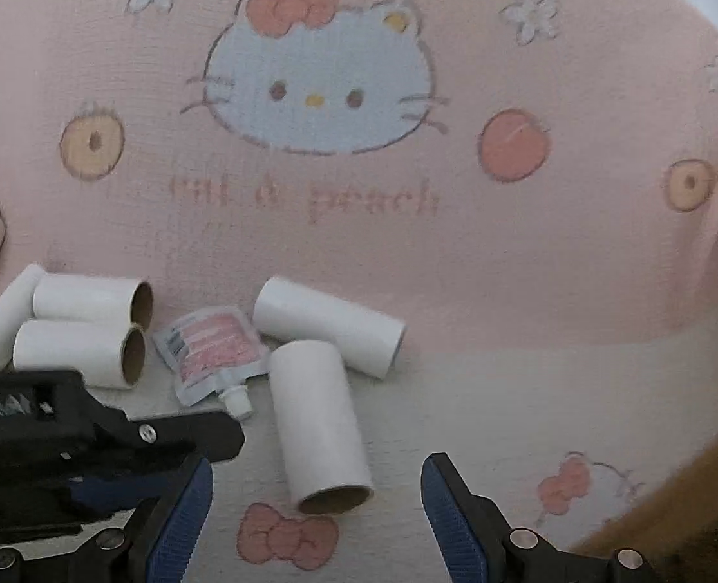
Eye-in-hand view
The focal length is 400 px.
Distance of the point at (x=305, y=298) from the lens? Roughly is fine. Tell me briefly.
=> About 254 millimeters from the camera.
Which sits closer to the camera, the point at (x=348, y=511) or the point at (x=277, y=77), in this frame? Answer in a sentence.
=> The point at (x=348, y=511) is closest.
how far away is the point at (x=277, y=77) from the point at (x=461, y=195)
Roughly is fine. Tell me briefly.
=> ~168 millimeters
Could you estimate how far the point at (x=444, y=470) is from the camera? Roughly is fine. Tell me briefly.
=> Roughly 99 millimeters from the viewpoint.
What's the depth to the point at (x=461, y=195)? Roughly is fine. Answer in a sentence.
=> That's 306 millimeters.
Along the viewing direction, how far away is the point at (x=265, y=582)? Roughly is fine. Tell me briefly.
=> Roughly 149 millimeters from the viewpoint.
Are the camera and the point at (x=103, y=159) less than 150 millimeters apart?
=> no
